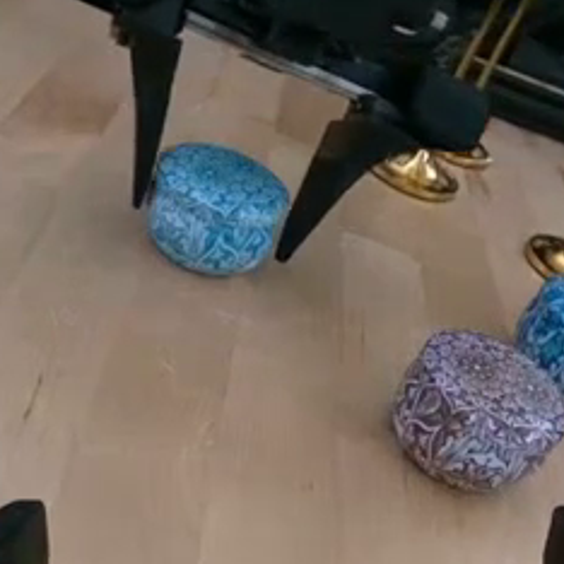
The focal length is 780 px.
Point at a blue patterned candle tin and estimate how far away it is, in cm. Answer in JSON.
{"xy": [222, 198], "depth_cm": 34.0}
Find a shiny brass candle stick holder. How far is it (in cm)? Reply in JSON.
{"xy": [560, 256], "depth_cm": 49.1}
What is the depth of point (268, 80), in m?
0.580
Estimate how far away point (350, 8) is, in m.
0.289
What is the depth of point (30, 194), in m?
0.367
